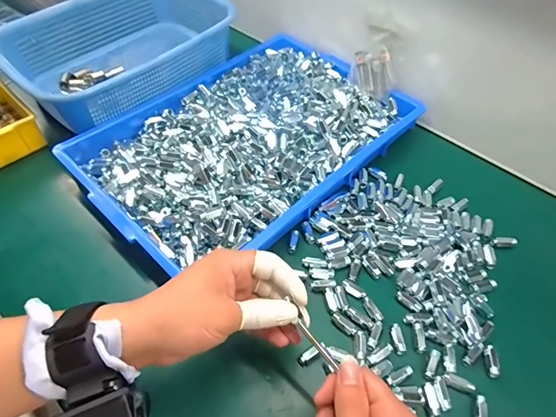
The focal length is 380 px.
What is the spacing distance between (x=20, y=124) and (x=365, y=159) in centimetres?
45.1

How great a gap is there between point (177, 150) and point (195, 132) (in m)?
0.03

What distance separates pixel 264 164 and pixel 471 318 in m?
0.28

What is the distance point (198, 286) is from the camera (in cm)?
29.8

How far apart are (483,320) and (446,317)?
0.131ft

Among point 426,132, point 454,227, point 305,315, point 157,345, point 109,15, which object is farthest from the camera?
point 109,15

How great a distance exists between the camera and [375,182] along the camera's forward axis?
0.51 m

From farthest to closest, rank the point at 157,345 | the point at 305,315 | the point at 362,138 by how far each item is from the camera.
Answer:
the point at 362,138 → the point at 305,315 → the point at 157,345

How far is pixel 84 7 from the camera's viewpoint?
64.2cm

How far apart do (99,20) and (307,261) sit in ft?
1.86

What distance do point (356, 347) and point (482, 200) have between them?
0.31 m

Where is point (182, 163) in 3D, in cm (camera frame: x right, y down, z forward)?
(-11.5, -5.4, 46.4)

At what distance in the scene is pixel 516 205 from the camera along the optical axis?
51.6 cm

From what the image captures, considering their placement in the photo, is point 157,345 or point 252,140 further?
point 252,140

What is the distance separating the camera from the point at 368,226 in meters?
0.47

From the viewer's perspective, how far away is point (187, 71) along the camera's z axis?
58.8cm

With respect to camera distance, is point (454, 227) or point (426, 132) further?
point (426, 132)

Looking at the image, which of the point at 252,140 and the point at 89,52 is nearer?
the point at 252,140

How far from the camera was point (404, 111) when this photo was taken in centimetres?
55.9

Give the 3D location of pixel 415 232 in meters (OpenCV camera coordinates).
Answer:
(0.164, 0.029, 0.457)

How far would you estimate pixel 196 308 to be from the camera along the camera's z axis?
28.7 cm

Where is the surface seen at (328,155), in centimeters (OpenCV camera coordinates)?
(6.4, -6.7, 48.6)

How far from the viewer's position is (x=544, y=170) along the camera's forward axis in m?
0.49
